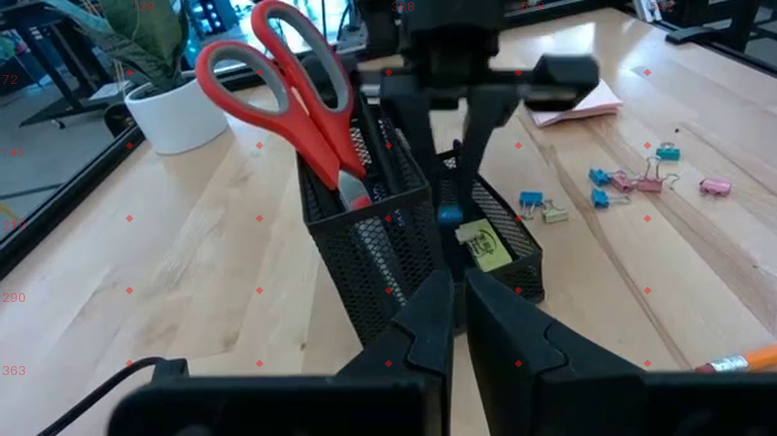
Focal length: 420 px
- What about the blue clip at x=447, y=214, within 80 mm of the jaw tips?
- nope
